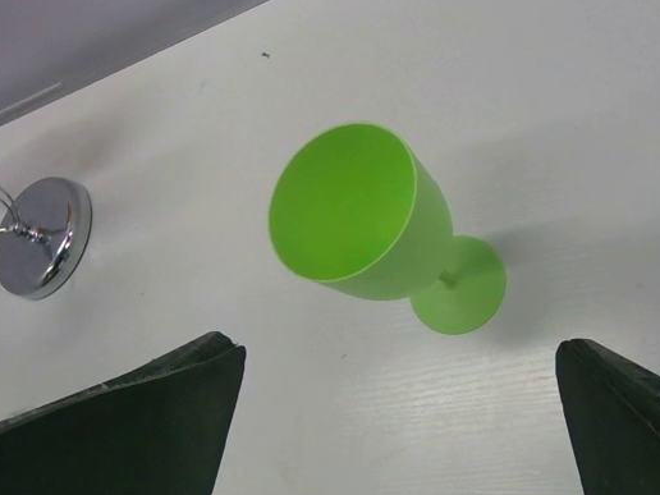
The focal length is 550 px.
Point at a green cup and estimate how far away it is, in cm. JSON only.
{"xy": [360, 218], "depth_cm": 32.1}
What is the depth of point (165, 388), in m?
0.10
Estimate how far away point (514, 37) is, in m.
0.45
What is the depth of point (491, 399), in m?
0.38
